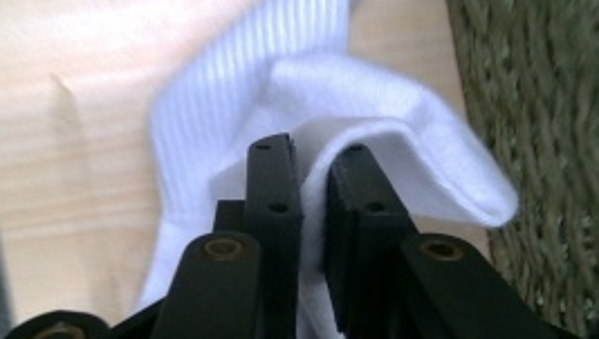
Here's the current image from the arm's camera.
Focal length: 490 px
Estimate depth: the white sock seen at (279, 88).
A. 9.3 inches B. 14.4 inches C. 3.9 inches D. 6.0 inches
D
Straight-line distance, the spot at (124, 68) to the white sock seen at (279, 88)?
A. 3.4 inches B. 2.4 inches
B
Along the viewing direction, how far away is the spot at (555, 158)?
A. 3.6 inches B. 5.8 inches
B
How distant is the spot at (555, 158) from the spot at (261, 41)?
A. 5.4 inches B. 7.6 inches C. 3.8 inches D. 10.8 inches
C
